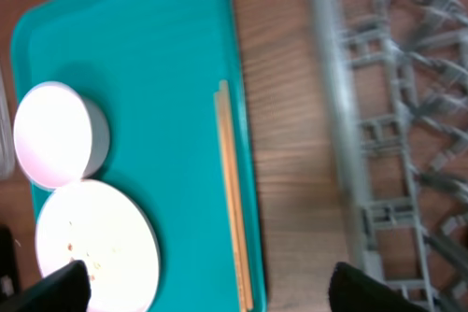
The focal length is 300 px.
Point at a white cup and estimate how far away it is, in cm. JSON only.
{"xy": [60, 122], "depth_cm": 37.1}
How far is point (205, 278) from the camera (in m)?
0.338
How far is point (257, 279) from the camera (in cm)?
30.8
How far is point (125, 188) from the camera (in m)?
0.366
